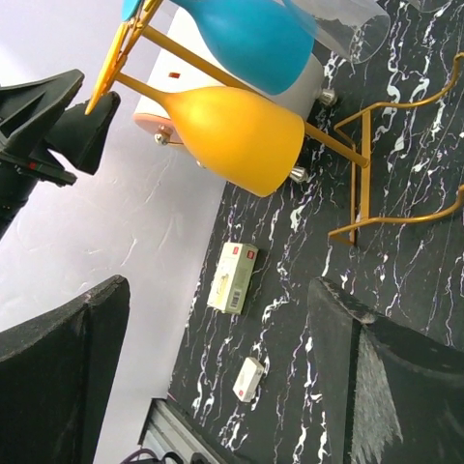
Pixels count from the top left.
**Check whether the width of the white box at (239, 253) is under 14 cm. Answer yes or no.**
yes

